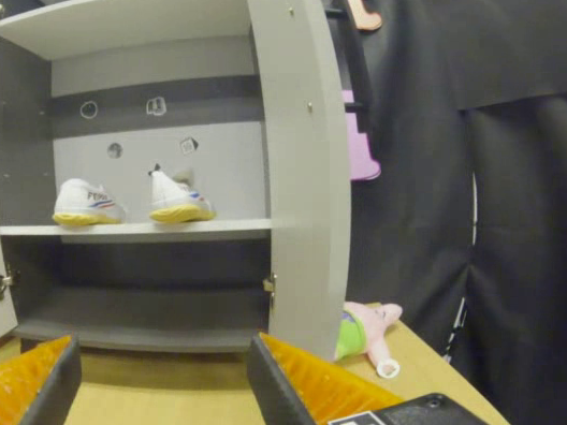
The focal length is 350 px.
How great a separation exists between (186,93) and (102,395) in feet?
2.328

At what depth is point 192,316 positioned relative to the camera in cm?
56.7

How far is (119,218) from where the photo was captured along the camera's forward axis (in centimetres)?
54.0

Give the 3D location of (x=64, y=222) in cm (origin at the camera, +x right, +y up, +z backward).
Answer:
(-31.6, -1.8, -43.1)

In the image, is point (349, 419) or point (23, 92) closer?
point (349, 419)

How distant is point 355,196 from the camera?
3.271 ft

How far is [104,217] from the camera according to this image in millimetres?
483

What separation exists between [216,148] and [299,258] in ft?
1.530

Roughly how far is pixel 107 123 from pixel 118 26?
10.38 inches

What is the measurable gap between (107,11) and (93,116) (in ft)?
1.007

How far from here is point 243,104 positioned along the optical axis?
2.378ft

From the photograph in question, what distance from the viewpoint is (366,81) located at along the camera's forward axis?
26.7 cm

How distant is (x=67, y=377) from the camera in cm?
10.2

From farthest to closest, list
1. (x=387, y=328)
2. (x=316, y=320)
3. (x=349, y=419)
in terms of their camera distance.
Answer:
(x=387, y=328) > (x=316, y=320) > (x=349, y=419)

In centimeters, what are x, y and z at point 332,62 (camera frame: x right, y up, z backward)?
(4.4, 12.1, -23.3)

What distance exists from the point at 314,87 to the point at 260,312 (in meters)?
0.460

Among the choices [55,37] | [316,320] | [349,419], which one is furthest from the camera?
[55,37]

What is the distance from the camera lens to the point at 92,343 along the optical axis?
1.432 feet

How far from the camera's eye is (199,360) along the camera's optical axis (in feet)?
1.967

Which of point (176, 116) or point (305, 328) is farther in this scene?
point (176, 116)

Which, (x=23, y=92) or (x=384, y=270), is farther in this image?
(x=384, y=270)

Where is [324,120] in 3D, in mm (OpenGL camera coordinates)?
(33, 73, -241)

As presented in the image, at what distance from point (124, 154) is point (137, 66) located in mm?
242
